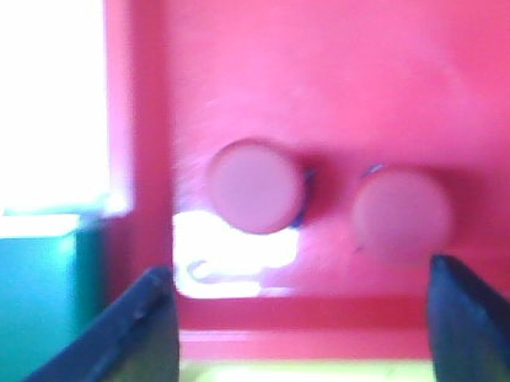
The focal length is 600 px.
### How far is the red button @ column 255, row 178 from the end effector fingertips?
4.3 inches

